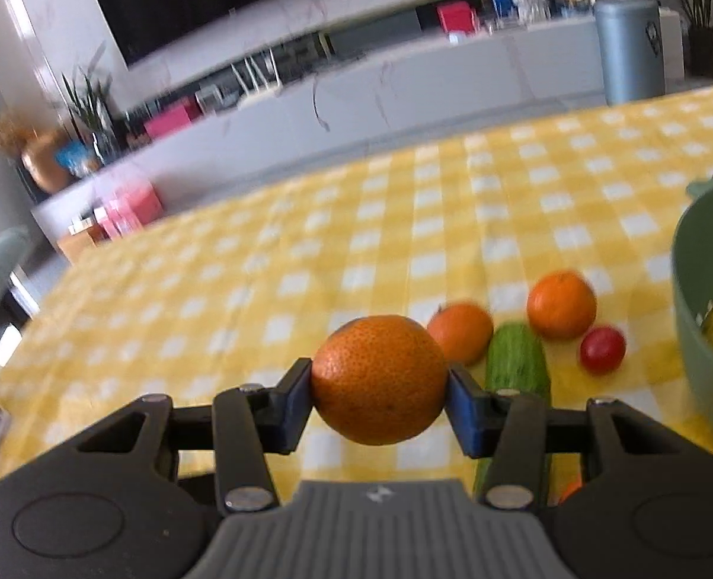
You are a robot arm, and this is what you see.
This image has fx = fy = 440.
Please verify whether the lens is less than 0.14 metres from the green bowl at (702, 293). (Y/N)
N
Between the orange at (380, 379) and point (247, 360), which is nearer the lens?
I'd say the orange at (380, 379).
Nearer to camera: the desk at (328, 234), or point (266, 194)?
That's the desk at (328, 234).
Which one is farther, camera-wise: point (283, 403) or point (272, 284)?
My answer is point (272, 284).
